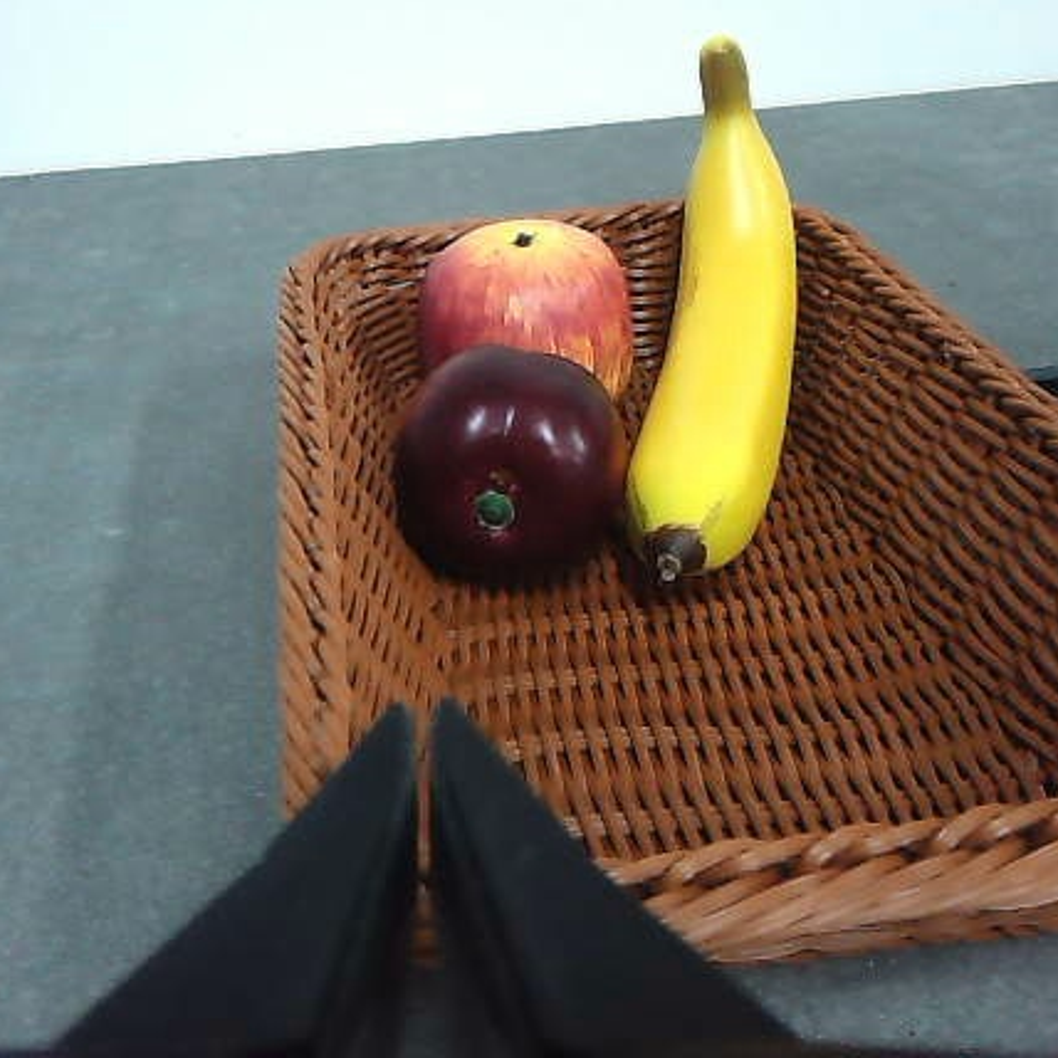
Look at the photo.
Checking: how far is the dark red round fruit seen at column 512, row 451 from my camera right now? I'd estimate 28.8 cm.
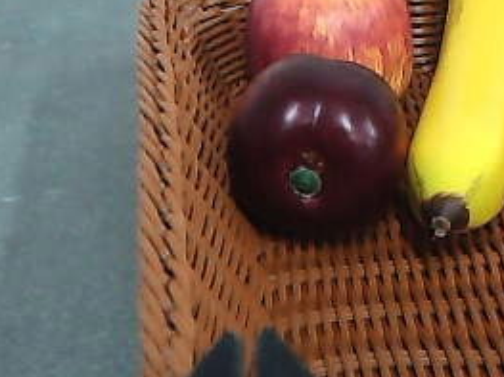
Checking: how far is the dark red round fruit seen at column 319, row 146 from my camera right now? I'd estimate 28.9 cm.
